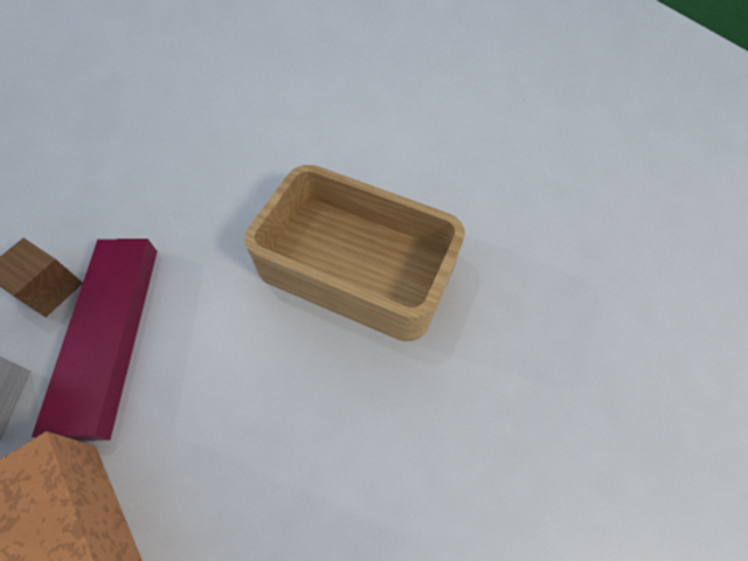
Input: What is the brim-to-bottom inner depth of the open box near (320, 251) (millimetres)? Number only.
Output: 29
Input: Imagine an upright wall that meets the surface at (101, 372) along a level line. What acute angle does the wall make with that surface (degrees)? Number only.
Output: 90
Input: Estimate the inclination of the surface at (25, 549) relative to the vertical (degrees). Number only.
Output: 90
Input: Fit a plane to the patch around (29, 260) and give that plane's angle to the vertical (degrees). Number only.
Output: 90
